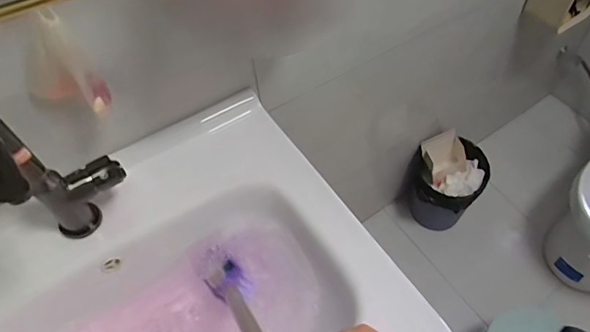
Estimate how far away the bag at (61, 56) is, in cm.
46.7
